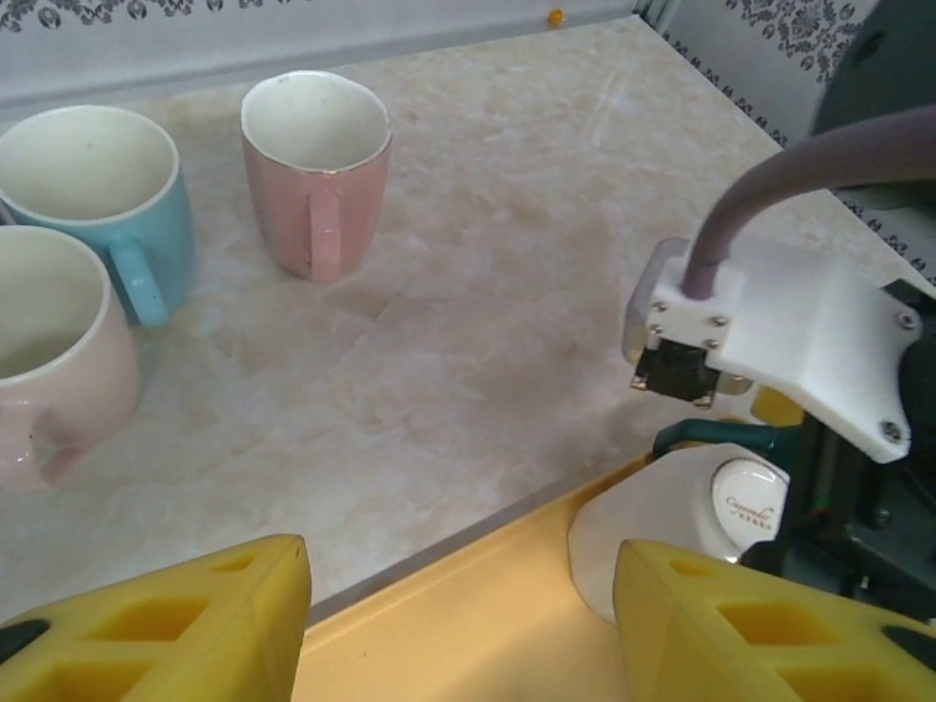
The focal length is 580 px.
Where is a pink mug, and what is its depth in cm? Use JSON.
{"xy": [316, 135], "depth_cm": 35.1}
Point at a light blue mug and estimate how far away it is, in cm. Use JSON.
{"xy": [89, 171], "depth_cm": 30.9}
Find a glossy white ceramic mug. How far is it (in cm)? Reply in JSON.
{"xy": [69, 366], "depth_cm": 23.3}
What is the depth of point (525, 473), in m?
0.356
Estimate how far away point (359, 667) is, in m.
0.280
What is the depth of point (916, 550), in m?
0.143
